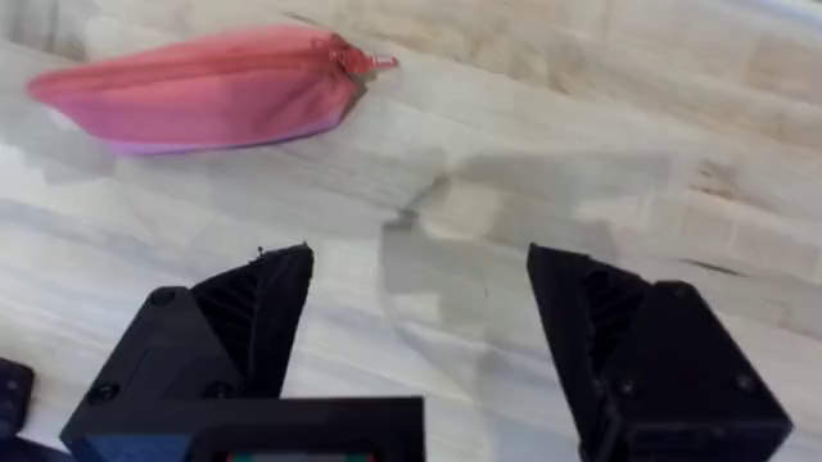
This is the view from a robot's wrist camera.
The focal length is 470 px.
**Question:** Along its longest axis, how long is the bag at pixel 206,89? In mm, please. Leave out the unit.
**Answer:** 246

**Question:** How wide must the gripper open to fit around the bag at pixel 206,89? In mm, please. Leave out the unit.
**Answer:** 82

**Question:** For this image, determine the depth of the bag at pixel 206,89. In mm, please. Leave out the unit.
**Answer:** 324

